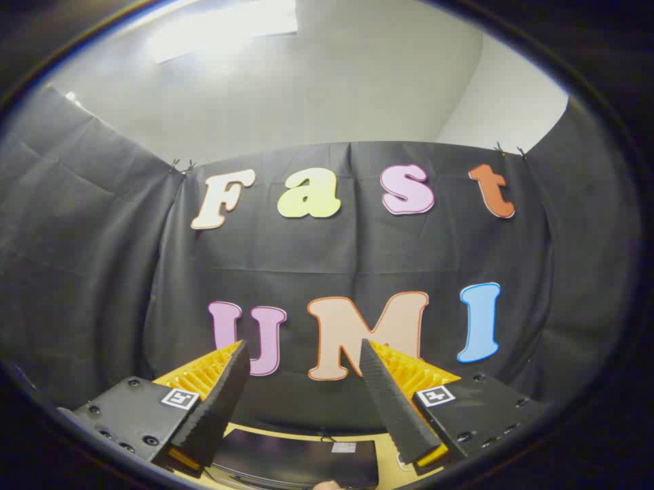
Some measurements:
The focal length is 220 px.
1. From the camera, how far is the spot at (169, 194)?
about 83.0 cm
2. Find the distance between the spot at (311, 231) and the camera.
about 72.6 cm
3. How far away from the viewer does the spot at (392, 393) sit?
about 7.5 cm
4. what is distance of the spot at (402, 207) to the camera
about 71.9 cm
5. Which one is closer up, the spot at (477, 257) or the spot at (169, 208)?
the spot at (477, 257)
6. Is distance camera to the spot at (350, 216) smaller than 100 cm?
yes
